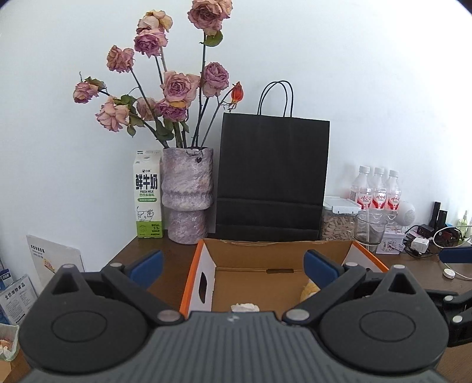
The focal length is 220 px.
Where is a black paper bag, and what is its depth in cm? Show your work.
Position in the image: (273, 160)
Opposite edges: (219, 158), (327, 165)
Size in the image = sqrt((327 - 219)**2 + (165 - 158)**2) = 108 px
True size ~ 25.2 cm
Depth = focal length * true size / size in the image = 220 * 25.2 / 108 = 51.3 cm
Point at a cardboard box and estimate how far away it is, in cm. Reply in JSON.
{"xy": [264, 274], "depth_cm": 43.1}
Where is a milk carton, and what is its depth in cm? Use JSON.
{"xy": [146, 168], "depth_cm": 53.0}
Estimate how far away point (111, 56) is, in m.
0.354
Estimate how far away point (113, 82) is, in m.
0.572
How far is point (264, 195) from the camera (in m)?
0.518
